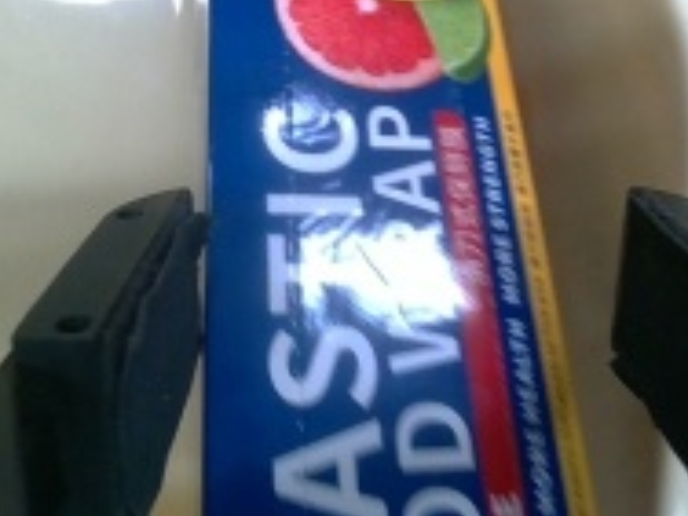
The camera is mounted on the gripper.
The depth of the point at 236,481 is 0.083 meters.
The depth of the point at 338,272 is 0.112 meters.
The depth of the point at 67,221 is 0.237 meters.
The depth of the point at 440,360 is 0.110 meters.
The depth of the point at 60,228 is 0.237 meters.
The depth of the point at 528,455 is 0.108 meters.
